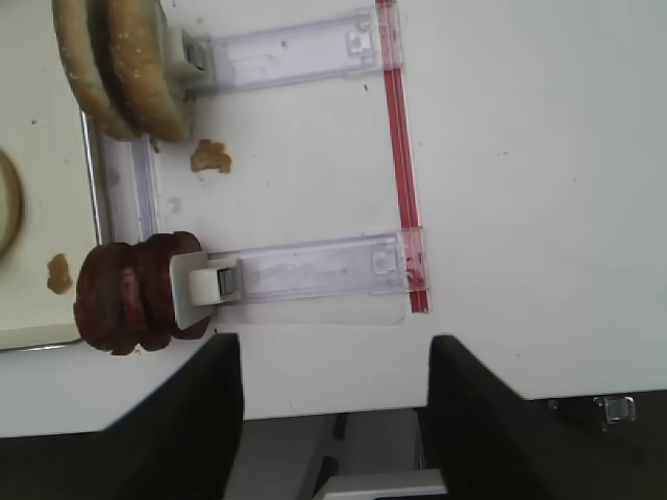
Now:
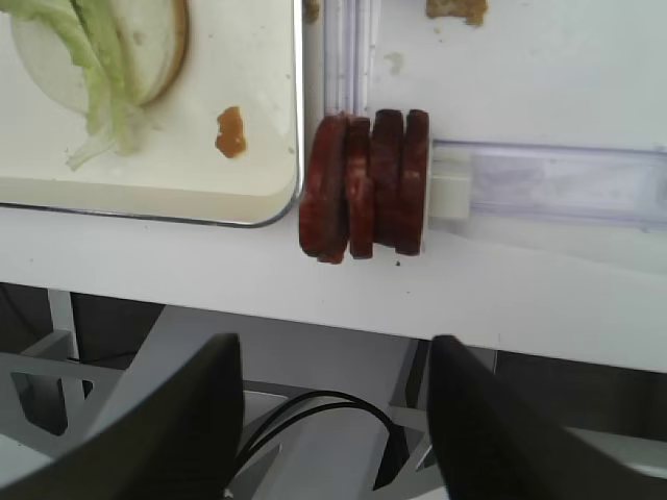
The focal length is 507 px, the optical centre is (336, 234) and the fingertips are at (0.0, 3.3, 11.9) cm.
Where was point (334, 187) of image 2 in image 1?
[110, 292]
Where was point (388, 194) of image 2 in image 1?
[153, 291]
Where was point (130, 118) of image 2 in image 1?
out of view
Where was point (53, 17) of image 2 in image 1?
out of view
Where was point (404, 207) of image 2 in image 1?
[164, 299]
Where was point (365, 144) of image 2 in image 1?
[133, 258]
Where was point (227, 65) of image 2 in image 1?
[53, 224]
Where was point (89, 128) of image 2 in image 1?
out of view
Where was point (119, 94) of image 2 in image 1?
out of view
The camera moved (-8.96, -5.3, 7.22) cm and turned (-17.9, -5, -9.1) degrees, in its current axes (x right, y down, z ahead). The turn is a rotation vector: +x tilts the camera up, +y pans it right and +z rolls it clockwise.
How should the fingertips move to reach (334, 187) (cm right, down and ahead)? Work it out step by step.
In image 1: (110, 292)
Lens distortion: small
Without the rotation = (110, 292) rotated by (17.9, 5, 9.1) degrees = (163, 100)
Parallax in x = 163 − 334 = -171 px
Pixels from centre = 163 − 336 = -173 px
Depth = (focal length × move right − pixels from centre × move ahead) ÷ parallax = (507 × (-8.96) − (-173) × 7.22) ÷ (-171) = (-4542.72 − (-1249.06)) ÷ (-171) = -3293.66 ÷ (-171) = 19.3 cm
Right of the camera = (x − centre x) × depth ÷ focal length = (334 − 336) × 19.3 ÷ 507 = -0.1 cm
Down from the camera = (y − centre y) × depth ÷ focal length = (187 − 234) × 19.3 ÷ 507 = -1.8 cm
Offset = (right, down, depth) − fingertips = (-0.1, -1.8, 19.3) − (0.0, 3.3, 11.9) = (-0.1, -5.1, 7.4) cm
Between the fingers? no
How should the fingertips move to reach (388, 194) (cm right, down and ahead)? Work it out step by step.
In image 1: (153, 291)
Lens distortion: small
Without the rotation = (153, 291) rotated by (17.9, 5, 9.1) degrees = (204, 106)
Parallax in x = 204 − 388 = -184 px
Pixels from centre = 204 − 336 = -132 px
Depth = (focal length × move right − pixels from centre × move ahead) ÷ parallax = (507 × (-8.96) − (-132) × 7.22) ÷ (-184) = (-4542.72 − (-953.04)) ÷ (-184) = -3589.68 ÷ (-184) = 19.5 cm
Right of the camera = (x − centre x) × depth ÷ focal length = (388 − 336) × 19.5 ÷ 507 = 2.0 cm
Down from the camera = (y − centre y) × depth ÷ focal length = (194 − 234) × 19.5 ÷ 507 = -1.5 cm
Offset = (right, down, depth) − fingertips = (2.0, -1.5, 19.5) − (0.0, 3.3, 11.9) = (2.0, -4.8, 7.6) cm
Between the fingers? no
